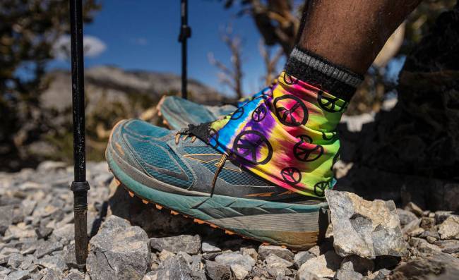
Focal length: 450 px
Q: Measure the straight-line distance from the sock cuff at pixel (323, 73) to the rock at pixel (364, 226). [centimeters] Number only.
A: 18.4
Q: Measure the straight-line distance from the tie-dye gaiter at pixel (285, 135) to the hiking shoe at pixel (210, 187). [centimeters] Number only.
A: 11.7
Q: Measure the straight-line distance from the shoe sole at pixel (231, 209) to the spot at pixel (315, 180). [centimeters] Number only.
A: 11.4
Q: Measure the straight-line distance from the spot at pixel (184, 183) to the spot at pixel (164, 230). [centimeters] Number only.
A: 8.3
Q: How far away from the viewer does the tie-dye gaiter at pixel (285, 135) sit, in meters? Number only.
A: 0.553
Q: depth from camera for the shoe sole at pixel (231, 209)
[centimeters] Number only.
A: 57.2
